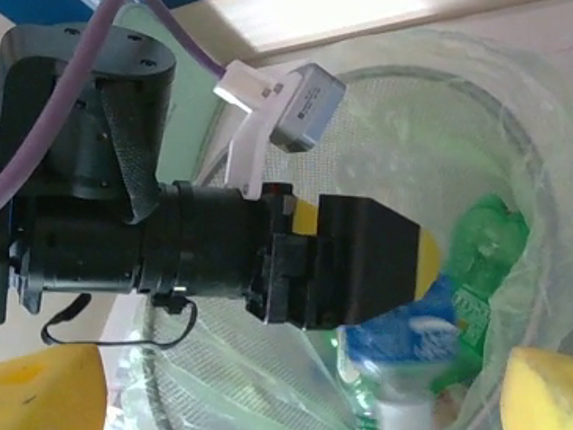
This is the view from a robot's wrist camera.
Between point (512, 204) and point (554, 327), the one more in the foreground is point (554, 327).
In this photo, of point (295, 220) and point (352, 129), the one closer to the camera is point (295, 220).
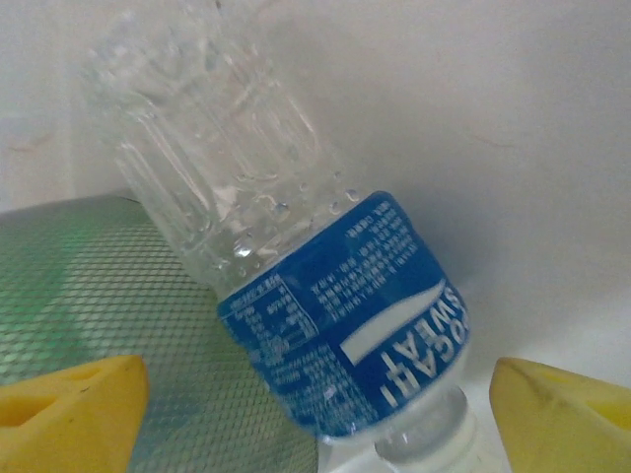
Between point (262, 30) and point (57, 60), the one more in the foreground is point (262, 30).
